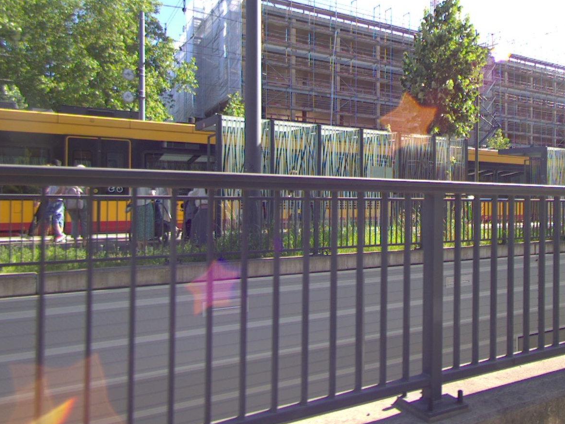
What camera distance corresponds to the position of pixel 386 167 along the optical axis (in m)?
12.0

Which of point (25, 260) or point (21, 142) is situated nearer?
point (25, 260)

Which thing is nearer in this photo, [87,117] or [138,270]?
[138,270]

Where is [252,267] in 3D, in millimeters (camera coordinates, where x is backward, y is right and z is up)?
(-7807, -462, -858)

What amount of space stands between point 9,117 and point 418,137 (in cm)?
1016

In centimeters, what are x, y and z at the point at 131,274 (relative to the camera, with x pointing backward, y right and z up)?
(-707, -213, -84)

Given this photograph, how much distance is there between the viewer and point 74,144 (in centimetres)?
1252

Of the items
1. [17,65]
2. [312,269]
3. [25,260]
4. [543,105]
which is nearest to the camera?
[25,260]

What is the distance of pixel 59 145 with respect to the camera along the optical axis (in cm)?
1248

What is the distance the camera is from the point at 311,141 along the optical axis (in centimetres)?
1106

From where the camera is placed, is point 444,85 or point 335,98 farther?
point 335,98

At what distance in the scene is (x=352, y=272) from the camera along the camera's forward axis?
8.52m

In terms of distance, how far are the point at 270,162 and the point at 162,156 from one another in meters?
6.35

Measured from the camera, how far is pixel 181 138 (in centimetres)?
1372

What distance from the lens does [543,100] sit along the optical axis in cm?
6447

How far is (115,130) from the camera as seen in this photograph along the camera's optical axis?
42.7 ft

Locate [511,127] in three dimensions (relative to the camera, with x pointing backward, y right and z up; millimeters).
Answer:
(-60413, 30731, 10893)

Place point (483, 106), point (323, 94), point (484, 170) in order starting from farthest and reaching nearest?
point (483, 106) → point (323, 94) → point (484, 170)

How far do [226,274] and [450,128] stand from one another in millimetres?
6569

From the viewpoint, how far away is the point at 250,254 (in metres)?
8.49

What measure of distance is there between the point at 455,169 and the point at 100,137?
379 inches

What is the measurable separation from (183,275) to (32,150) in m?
9.36

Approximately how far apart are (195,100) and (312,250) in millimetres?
46492
